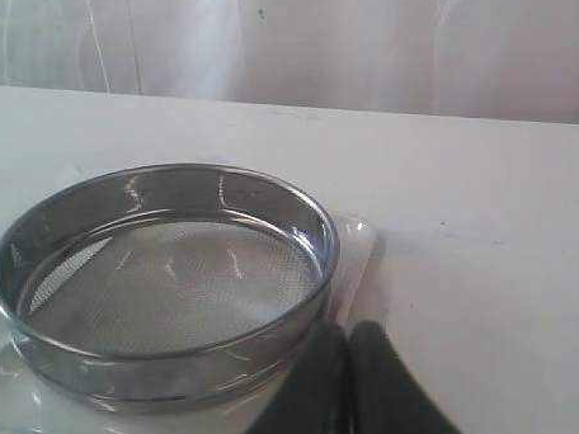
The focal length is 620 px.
Prompt: Determine the left-right offset of the white tray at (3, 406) from the fingertips. Round it.
Response: For the fingers to line up with the white tray, the hand should shift 18 cm left.

Prompt: Give the along-axis distance from the fingertip plane to the sieve. Round it.
Response: In the gripper's forward direction, the gap from the tips to the sieve measures 27 cm.

Prompt: How should I move, left or right, to get my gripper in line with the sieve?
Response: Measured against the claw, the sieve lies left.

Prompt: How much should the hand move up or down, in its own frame, to line up with the white tray? Round it.
Response: On the wrist cam picture, the white tray is away from where the fingers aim, vertically, by 15 cm down.

Prompt: fingertips to the white tray, forward component along the gripper's axis only? Round it.
Response: The white tray lies ahead of the gripper tips, along the gripper axis, by 18 cm.

